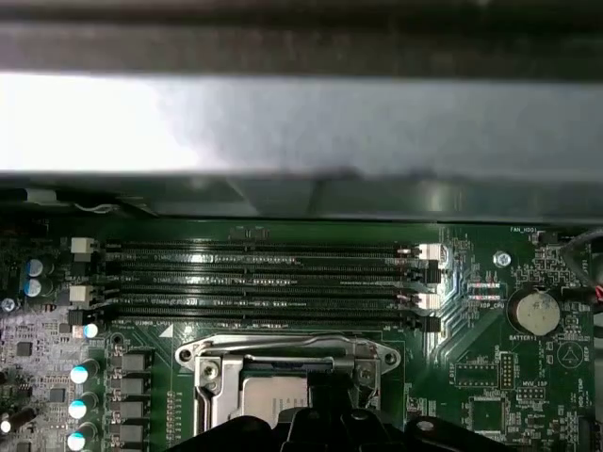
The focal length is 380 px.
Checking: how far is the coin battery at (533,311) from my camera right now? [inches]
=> Around 6.6 in.
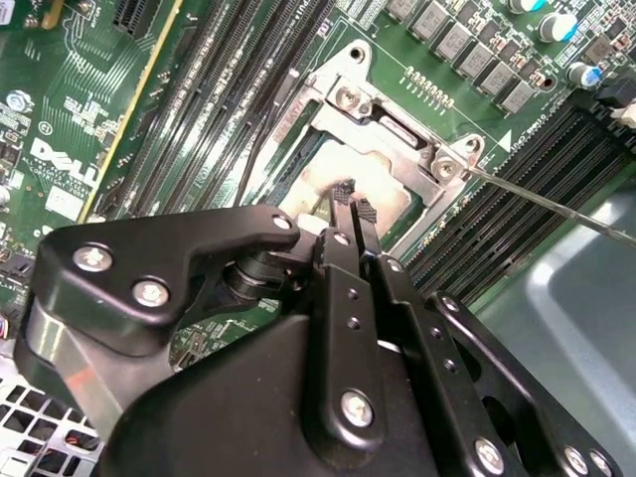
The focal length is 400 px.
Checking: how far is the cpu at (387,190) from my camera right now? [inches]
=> Around 6.0 in.
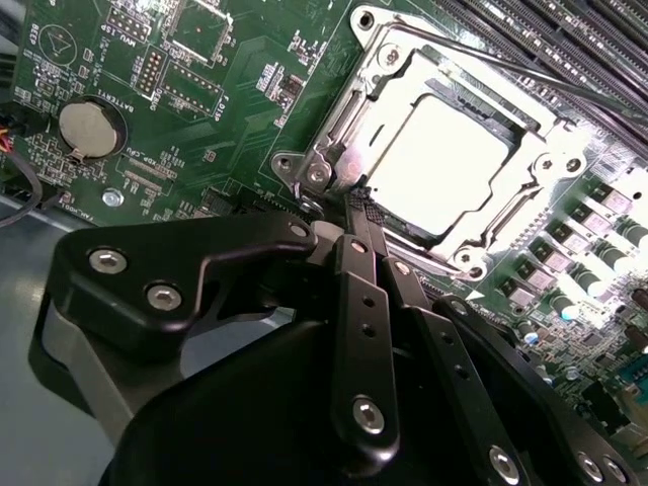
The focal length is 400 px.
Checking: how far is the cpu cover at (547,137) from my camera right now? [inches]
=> Around 5.6 in.
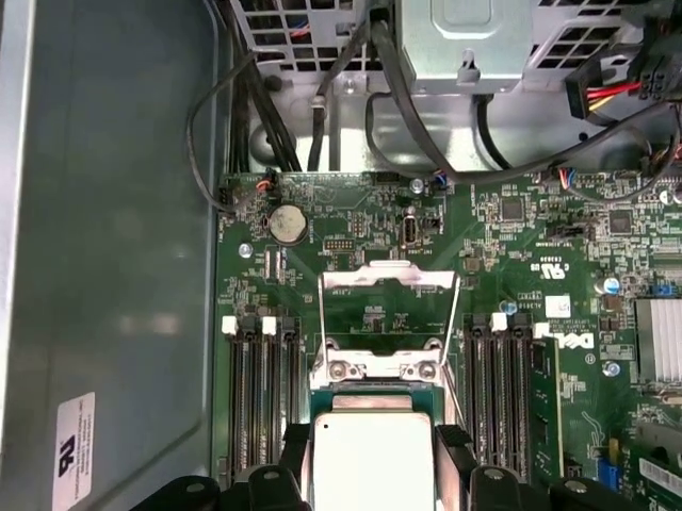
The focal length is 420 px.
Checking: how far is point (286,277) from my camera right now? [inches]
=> Around 9.1 in.
